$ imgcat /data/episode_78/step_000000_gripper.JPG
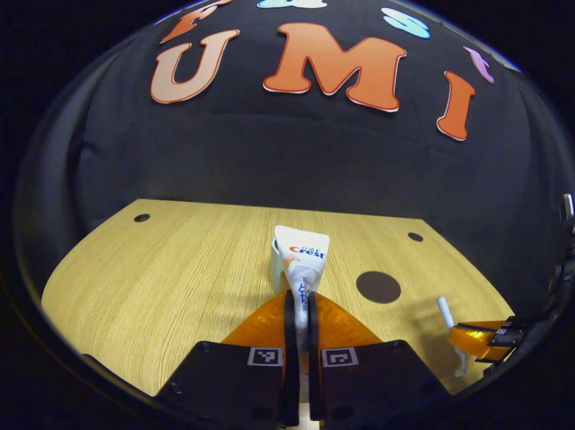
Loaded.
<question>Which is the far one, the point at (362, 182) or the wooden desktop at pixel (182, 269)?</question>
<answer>point at (362, 182)</answer>
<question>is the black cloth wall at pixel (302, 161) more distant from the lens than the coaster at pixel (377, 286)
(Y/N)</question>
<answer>Y.</answer>
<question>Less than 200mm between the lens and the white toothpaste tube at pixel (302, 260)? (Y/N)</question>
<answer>Y.</answer>
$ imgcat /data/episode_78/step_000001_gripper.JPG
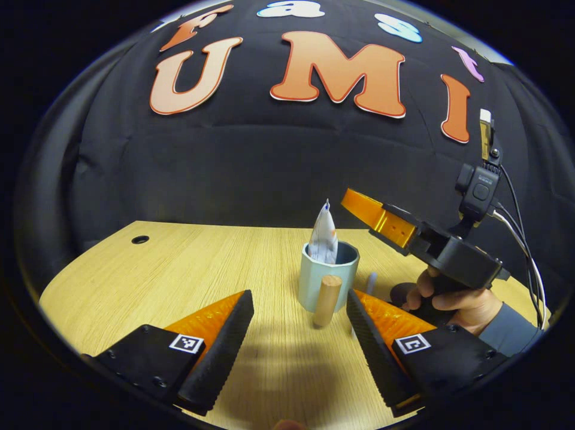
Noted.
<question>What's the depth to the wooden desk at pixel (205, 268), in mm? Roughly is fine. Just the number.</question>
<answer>343</answer>
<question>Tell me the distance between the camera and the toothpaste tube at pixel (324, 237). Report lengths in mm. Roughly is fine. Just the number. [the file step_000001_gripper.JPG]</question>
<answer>229</answer>
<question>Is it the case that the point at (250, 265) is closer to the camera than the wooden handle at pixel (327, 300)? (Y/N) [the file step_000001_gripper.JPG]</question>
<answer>N.</answer>
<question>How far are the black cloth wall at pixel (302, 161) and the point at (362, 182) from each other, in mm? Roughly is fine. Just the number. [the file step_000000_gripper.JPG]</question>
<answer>197</answer>
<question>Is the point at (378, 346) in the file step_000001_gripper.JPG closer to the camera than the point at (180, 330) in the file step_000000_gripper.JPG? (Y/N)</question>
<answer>Y.</answer>
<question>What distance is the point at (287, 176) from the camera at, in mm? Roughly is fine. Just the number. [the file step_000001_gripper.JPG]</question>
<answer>490</answer>
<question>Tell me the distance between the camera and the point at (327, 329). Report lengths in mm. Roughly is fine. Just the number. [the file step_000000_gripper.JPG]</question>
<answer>81</answer>
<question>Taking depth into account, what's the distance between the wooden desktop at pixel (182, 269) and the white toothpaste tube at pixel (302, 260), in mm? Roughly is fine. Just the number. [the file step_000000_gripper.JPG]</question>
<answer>292</answer>
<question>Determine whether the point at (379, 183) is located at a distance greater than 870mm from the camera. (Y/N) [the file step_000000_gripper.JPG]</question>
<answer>N.</answer>
